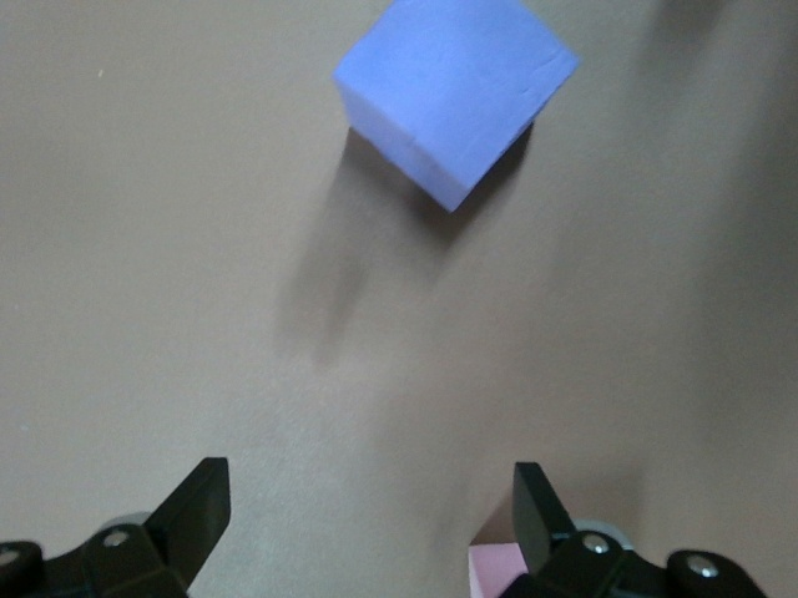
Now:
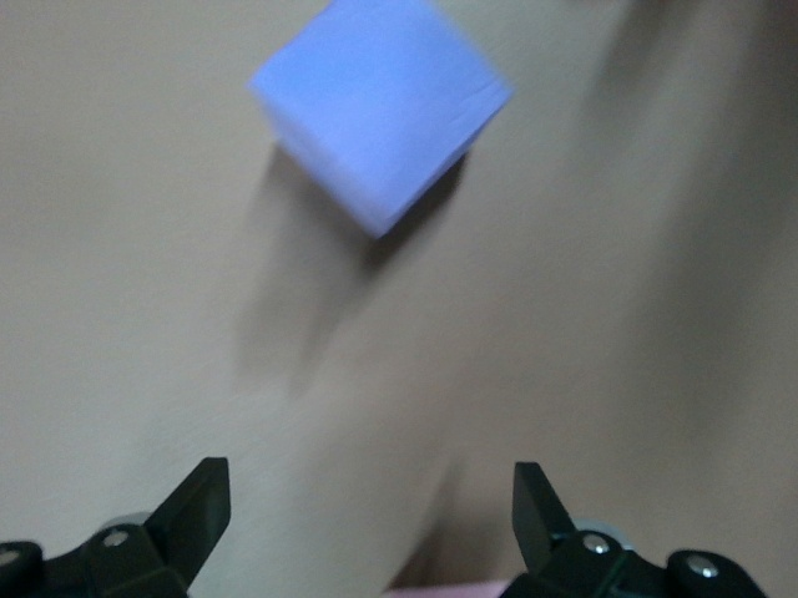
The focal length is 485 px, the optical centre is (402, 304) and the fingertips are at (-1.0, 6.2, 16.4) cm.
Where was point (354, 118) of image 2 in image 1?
[430, 99]
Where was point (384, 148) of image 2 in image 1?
[460, 124]
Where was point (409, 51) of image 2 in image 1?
[479, 30]
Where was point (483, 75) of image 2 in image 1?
[550, 47]
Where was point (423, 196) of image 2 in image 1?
[493, 168]
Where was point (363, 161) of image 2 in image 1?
[438, 138]
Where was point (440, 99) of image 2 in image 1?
[511, 73]
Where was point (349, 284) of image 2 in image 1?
[422, 259]
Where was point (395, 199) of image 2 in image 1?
[470, 172]
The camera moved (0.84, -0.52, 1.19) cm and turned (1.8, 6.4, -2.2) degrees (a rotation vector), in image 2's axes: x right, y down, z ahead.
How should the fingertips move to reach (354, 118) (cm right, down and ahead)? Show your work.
Same point in image 1: (430, 99)
Lens distortion: small
Without the rotation = (430, 99) rotated by (-1.8, -6.4, 2.2) degrees = (383, 117)
Shift in x = 383 - 354 = 29 px
Pixels from centre = 383 - 402 = -19 px
Depth = (focal length * move right - pixels from centre * move ahead) / shift = (485 * 0.84 - (-19) * 1.19) / 29 = (407.4 - (-22.61)) / 29 = 430.01 / 29 = 14.8 cm
Right of the camera = (x - centre x) * depth / focal length = (354 - 402) * 14.8 / 485 = -1.5 cm
Down from the camera = (y - centre y) * depth / focal length = (118 - 304) * 14.8 / 485 = -5.7 cm
From the fingertips = (right, down, depth) - fingertips = (-1.5, -5.7, 14.8) - (-1.0, 6.2, 16.4) = (-0.5, -11.9, -1.6) cm
Between the fingers? no
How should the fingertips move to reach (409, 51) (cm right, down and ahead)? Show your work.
Same point in image 1: (479, 30)
Lens distortion: small
Without the rotation = (479, 30) rotated by (-1.8, -6.4, 2.2) degrees = (433, 55)
Shift in x = 433 - 409 = 24 px
Pixels from centre = 433 - 402 = 31 px
Depth = (focal length * move right - pixels from centre * move ahead) / shift = (485 * 0.84 - 31 * 1.19) / 24 = (407.4 - 36.89) / 24 = 370.51 / 24 = 15.4 cm
Right of the camera = (x - centre x) * depth / focal length = (409 - 402) * 15.4 / 485 = 0.2 cm
Down from the camera = (y - centre y) * depth / focal length = (51 - 304) * 15.4 / 485 = -8.0 cm
From the fingertips = (right, down, depth) - fingertips = (0.2, -8.0, 15.4) - (-1.0, 6.2, 16.4) = (1.2, -14.2, -1.0) cm
Between the fingers? no
